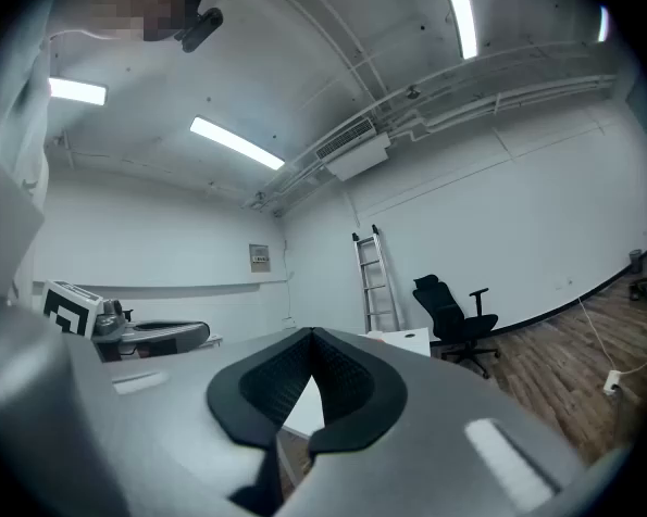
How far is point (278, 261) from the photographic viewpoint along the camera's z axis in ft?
10.281

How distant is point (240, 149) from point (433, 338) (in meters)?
3.208

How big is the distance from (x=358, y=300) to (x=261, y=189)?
2243 millimetres

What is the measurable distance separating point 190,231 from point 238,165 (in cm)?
119.2

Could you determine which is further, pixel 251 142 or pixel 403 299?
pixel 403 299

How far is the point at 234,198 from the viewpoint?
2.546m

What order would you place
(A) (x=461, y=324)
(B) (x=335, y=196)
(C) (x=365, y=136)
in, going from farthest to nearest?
(B) (x=335, y=196) > (C) (x=365, y=136) > (A) (x=461, y=324)

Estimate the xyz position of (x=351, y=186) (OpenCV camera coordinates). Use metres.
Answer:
(0.462, -1.169, 2.497)

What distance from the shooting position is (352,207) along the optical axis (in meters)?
2.473

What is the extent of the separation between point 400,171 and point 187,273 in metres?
3.280

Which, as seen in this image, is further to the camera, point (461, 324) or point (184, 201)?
point (184, 201)

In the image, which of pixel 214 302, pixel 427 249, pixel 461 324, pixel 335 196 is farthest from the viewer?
pixel 335 196

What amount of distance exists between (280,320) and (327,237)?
1754 millimetres

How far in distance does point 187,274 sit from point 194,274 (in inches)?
3.53

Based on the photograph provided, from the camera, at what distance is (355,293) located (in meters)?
2.432

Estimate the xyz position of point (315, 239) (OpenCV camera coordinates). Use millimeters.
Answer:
(-134, -338, 2884)

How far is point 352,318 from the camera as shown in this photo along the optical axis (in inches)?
96.01

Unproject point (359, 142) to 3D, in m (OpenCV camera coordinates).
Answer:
(0.456, -1.440, 1.757)

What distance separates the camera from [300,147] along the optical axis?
2159 millimetres

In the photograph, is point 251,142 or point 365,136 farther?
point 365,136

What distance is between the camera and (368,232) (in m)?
2.348

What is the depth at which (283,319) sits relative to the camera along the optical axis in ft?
9.598

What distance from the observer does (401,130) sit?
1.556 meters
